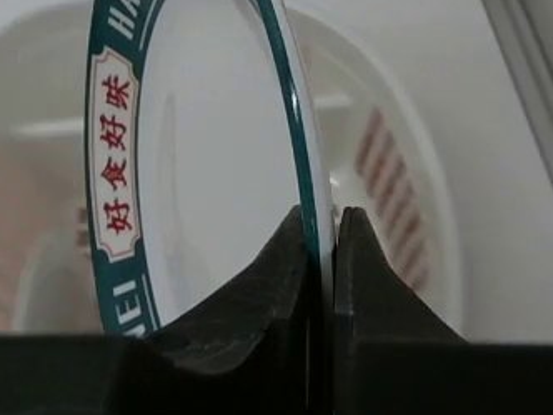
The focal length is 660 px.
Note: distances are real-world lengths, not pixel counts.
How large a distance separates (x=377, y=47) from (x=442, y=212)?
31.2 centimetres

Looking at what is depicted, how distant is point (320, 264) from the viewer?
111mm

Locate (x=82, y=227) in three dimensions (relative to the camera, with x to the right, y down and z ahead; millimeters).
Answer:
(-165, 16, 588)

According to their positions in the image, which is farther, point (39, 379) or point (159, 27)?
point (159, 27)

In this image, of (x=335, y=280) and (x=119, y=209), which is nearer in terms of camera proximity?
(x=335, y=280)

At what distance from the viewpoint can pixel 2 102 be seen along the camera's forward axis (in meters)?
0.50

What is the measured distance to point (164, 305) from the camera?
0.853 feet

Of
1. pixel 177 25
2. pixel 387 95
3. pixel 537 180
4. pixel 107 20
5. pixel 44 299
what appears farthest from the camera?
pixel 537 180

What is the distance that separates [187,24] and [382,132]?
12.22 inches

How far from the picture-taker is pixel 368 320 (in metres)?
0.08

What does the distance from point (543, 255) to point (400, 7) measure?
1.023ft

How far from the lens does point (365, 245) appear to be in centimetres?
11.6

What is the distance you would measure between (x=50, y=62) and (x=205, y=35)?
1.196 ft

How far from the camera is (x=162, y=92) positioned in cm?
22.9

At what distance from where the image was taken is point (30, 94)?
52.1 cm

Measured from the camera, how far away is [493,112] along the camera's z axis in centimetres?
64.3

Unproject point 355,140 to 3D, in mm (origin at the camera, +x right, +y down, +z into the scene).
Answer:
(67, -56, 548)

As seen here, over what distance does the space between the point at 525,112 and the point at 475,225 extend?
152mm

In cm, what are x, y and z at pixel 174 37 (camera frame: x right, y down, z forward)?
(-3.3, -5.5, 21.3)

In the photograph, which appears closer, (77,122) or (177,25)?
(177,25)

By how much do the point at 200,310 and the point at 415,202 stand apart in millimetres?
388

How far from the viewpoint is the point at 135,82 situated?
0.784ft

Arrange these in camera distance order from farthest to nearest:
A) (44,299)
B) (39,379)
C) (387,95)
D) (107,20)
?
(44,299)
(387,95)
(107,20)
(39,379)
